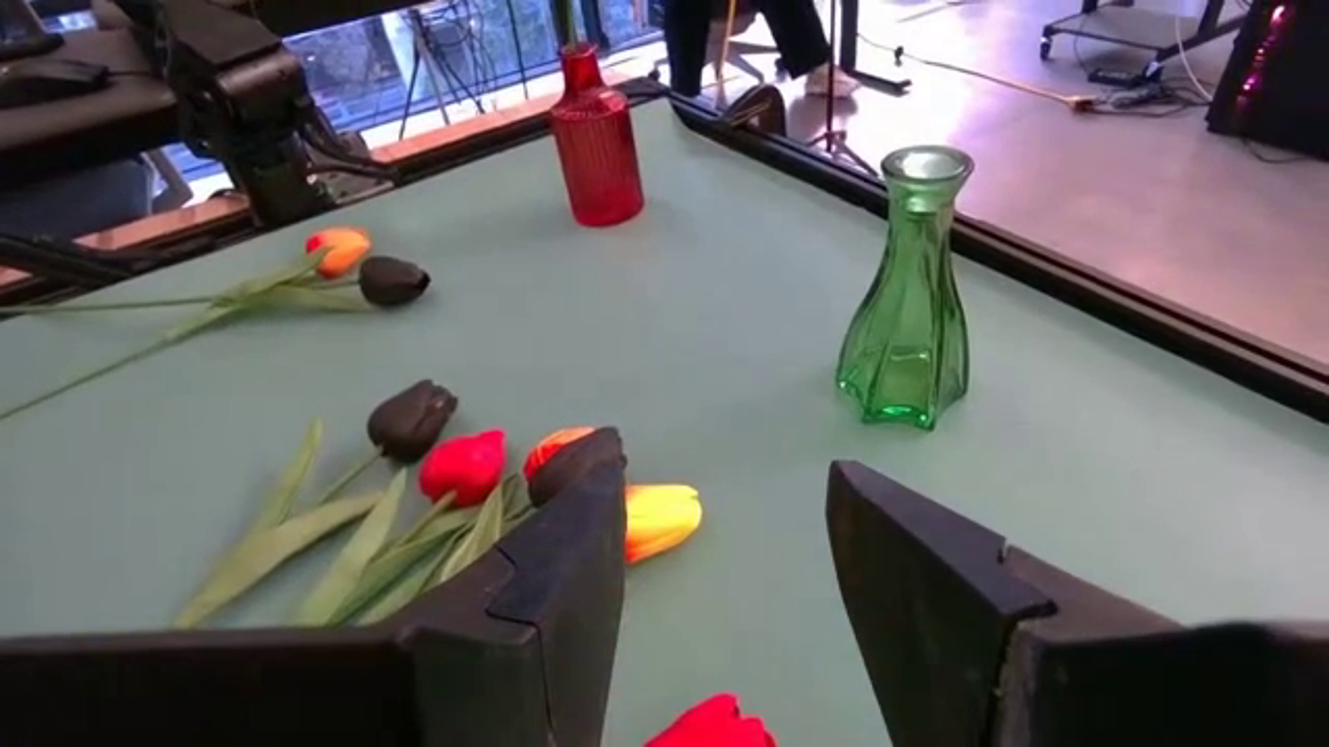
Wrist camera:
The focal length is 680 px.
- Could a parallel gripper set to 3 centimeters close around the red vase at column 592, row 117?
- no
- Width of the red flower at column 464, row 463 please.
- about 3.9 centimeters
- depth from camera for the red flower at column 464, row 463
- about 32.2 centimeters
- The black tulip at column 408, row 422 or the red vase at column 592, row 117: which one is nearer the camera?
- the black tulip
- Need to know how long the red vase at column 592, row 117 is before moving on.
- about 12.9 centimeters
